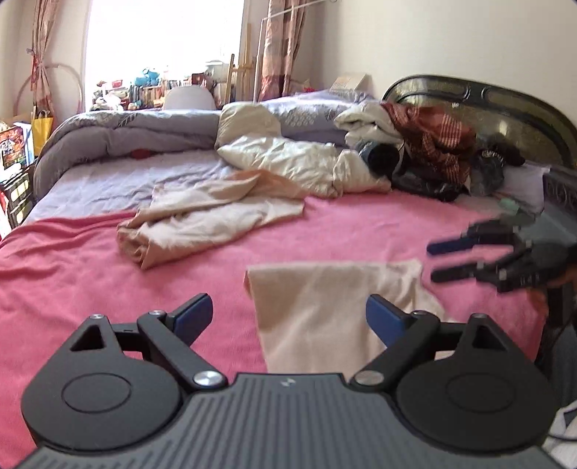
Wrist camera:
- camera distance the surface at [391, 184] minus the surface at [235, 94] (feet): -4.9
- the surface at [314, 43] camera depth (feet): 7.4
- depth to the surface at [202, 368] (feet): 0.2
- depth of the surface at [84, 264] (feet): 1.1
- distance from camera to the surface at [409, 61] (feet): 4.9
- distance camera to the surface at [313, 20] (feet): 7.0
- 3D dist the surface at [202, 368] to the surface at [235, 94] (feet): 8.8
